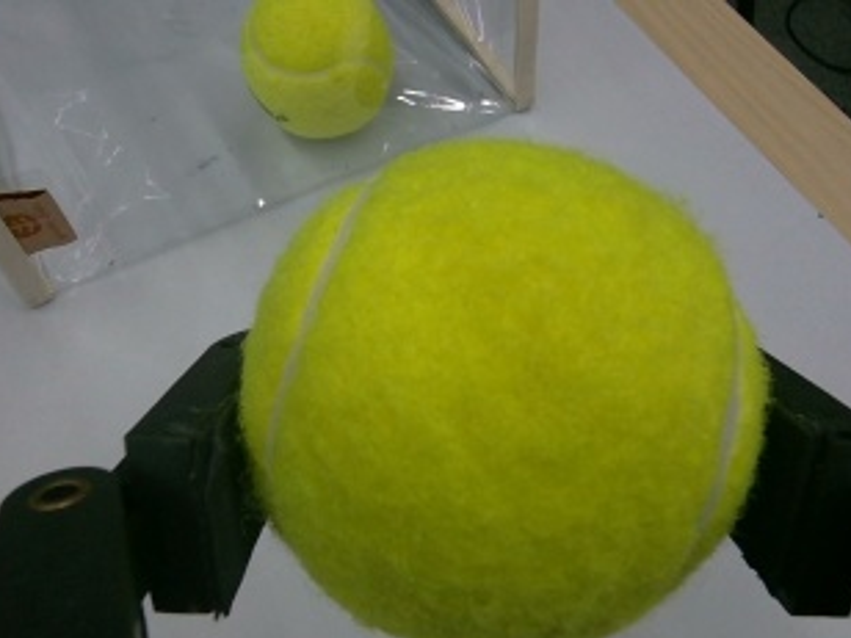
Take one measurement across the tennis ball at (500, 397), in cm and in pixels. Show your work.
True size ≈ 5.9 cm
Opposite edges: (263, 502), (734, 295)
Apparent size = sqrt((734 - 263)^2 + (502 - 295)^2) = 514 px
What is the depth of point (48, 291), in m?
0.24
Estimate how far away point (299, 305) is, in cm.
6.7
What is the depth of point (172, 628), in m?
0.20
